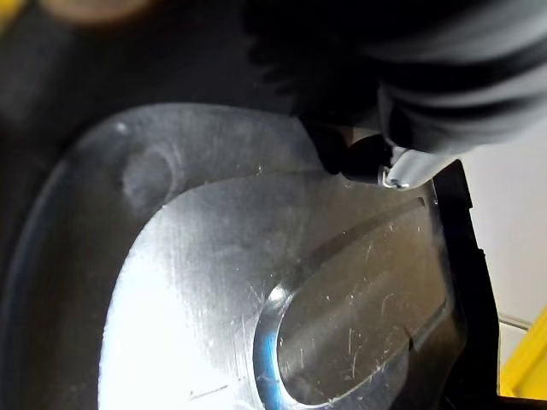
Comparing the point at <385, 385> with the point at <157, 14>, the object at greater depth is the point at <385, 385>.
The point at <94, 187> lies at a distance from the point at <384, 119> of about 87 millimetres.
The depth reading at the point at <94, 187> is 72 millimetres.
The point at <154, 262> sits 78 millimetres from the camera.
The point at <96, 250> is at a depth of 72 millimetres.
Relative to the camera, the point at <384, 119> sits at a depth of 79 millimetres.
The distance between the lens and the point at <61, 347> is 66 millimetres.
